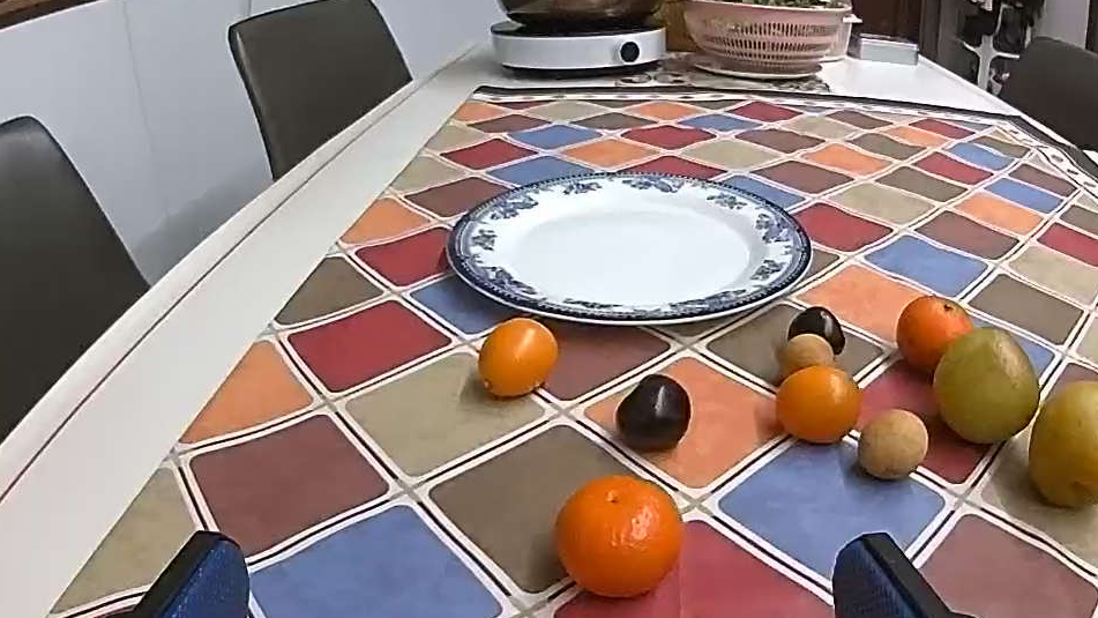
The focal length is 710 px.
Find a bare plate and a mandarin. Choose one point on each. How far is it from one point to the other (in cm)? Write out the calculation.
Bare plate: pixel (630, 244), depth ~ 43.7 cm
Mandarin: pixel (619, 535), depth ~ 20.2 cm
Difference across the image ~ 12.0 cm
Depth difference = 43.7 - 20.2 = 23.5 cm
Straight-line distance = sqrt(difference across the image**2 + depth difference**2) = sqrt(12.0**2 + 23.5**2) = 26.4 cm
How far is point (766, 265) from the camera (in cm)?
38.7
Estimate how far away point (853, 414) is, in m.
0.262
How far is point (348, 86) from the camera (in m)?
1.009
